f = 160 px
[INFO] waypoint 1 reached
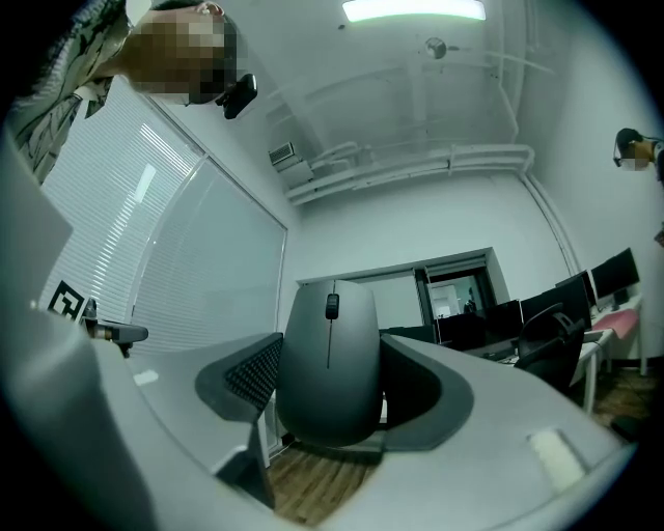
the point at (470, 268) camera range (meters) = 1.36
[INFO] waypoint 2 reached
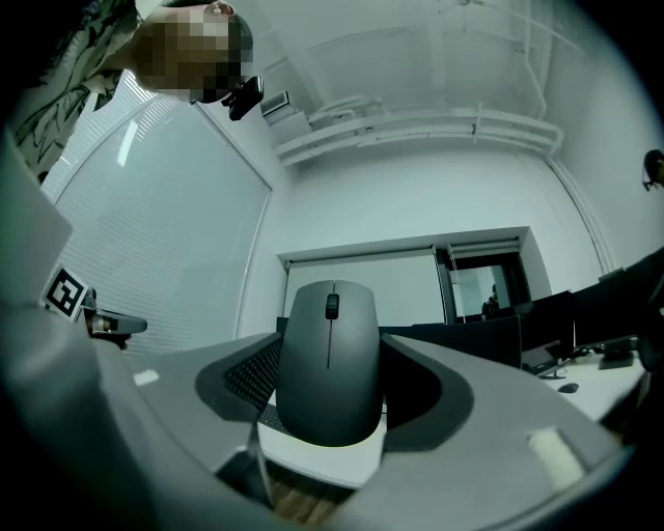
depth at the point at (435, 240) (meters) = 1.03
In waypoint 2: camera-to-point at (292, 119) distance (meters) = 1.23
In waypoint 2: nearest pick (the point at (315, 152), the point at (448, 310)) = point at (448, 310)
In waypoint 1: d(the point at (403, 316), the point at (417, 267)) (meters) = 0.52
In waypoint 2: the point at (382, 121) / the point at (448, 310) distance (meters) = 1.62
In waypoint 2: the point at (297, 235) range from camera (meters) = 1.37
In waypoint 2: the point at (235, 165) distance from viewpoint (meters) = 0.99
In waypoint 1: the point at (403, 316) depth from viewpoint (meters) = 1.38
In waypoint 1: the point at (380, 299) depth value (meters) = 1.53
